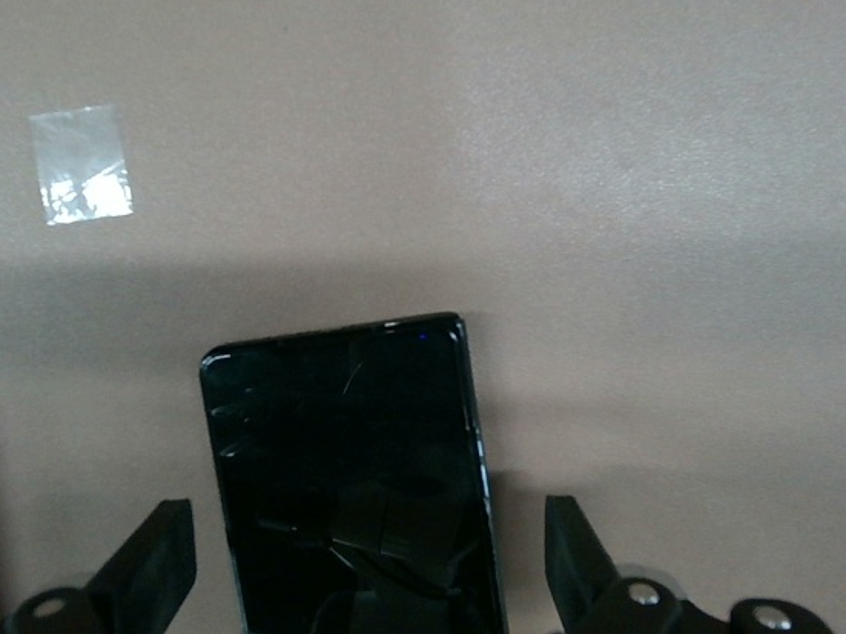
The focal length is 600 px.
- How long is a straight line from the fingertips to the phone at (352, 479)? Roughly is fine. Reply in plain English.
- That's about 21 millimetres.
